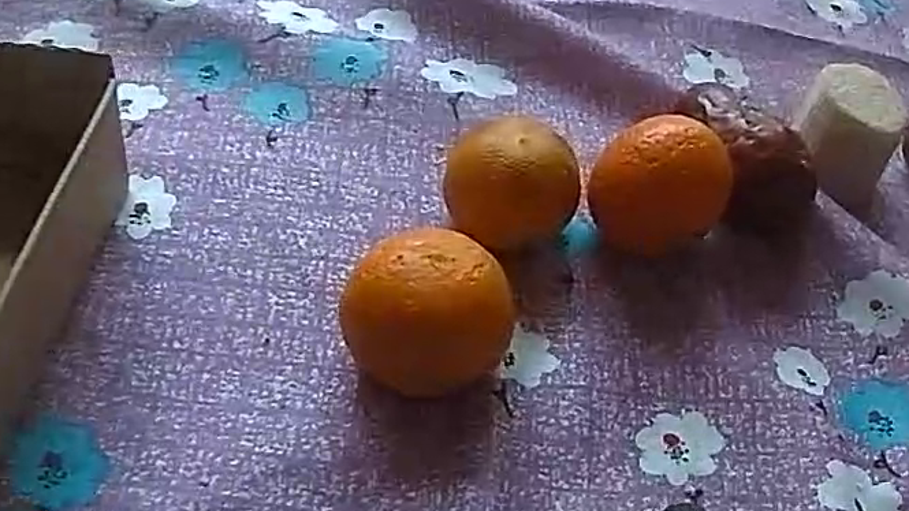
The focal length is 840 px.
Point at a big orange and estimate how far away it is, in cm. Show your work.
Position in the image: (424, 314)
Edge pixels: (346, 342), (507, 281)
Apparent size = √((507 - 346)² + (342 - 281)²) = 172 px
Actual size ≈ 3.4 cm
Distance = focal length · actual size / apparent size = 840 · 3.4 / 172 = 16.6 cm
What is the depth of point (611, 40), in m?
0.25
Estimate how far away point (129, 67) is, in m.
0.24
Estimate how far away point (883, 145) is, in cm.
20.0
